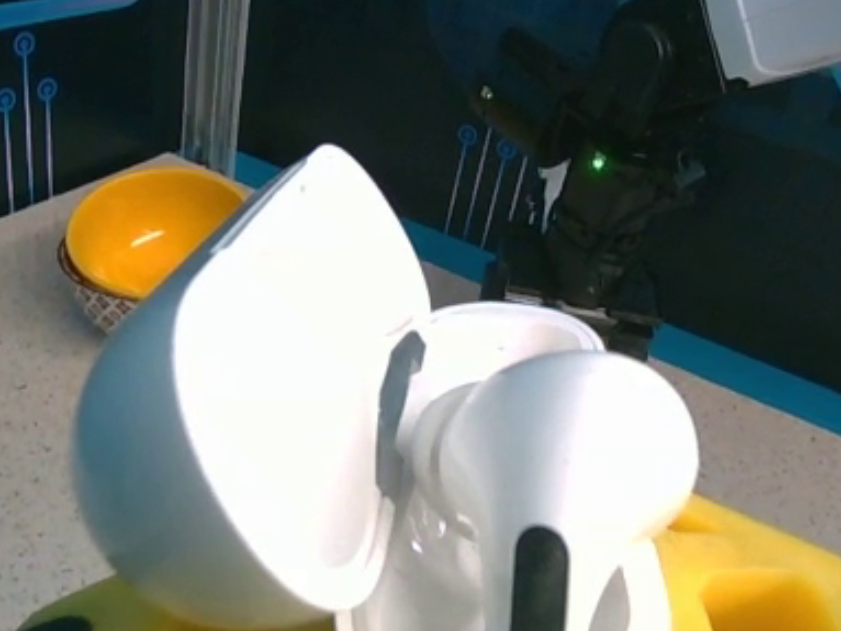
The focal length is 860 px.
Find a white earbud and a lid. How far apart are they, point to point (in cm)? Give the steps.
White earbud: at (563, 458), depth ≈ 5.5 cm
Lid: at (304, 295), depth ≈ 7.1 cm
Difference across the image ≈ 2.2 cm
Depth difference = 7.1 − 5.5 = 1.6 cm
Total distance = √(difference across the image² + depth difference²) = √(2.2² + 1.6²) = 2.7 cm
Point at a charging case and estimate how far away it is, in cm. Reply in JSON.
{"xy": [251, 405], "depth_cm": 5.8}
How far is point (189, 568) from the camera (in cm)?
5.4
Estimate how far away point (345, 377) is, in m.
0.071
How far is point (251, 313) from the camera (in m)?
0.063
